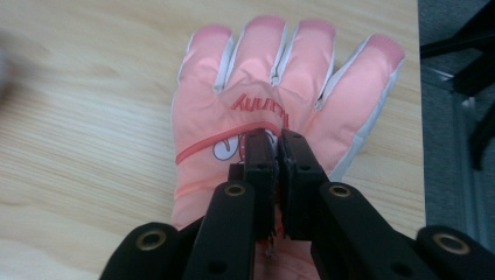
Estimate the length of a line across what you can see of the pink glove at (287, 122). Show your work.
Real size ≈ 11.1 cm
Edge pixels: (173, 121), (372, 124)
Size in the image = sqrt((372 - 173)^2 + (124 - 121)^2) = 199 px
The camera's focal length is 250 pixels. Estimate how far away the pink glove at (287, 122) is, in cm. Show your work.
Distance = focal length * real size / size in the image = 250 * 11.1 / 199 = 13.9 cm
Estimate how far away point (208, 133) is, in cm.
12.8
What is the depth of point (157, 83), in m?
0.174
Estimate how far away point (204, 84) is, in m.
0.152
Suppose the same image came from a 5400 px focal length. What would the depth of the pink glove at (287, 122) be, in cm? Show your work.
Distance = focal length * real size / size in the image = 5400 * 11.1 / 199 = 301.2 cm
